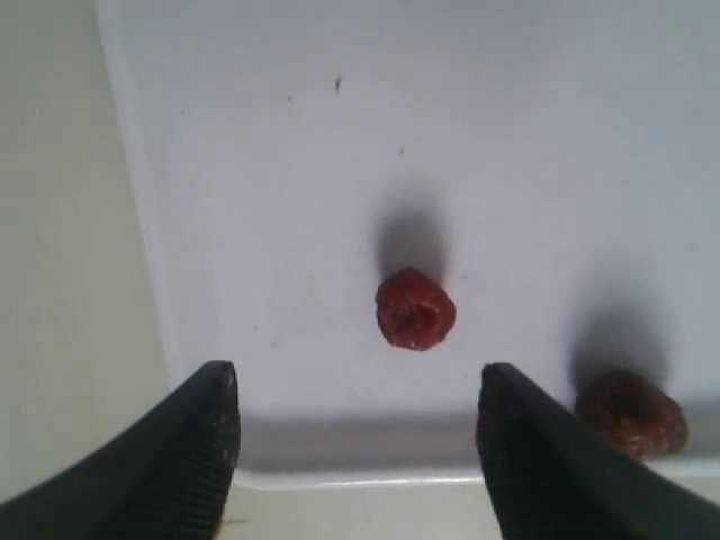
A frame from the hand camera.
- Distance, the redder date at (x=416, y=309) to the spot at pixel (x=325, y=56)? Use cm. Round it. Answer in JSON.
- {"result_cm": 8}
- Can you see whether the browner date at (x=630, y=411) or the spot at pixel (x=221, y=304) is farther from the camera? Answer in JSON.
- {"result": "spot at pixel (x=221, y=304)"}
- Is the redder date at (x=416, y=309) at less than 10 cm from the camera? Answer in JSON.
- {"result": false}
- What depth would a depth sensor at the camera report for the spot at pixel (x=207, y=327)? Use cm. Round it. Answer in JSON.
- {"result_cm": 20}
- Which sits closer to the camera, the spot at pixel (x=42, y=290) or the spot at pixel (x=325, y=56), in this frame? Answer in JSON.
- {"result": "spot at pixel (x=325, y=56)"}
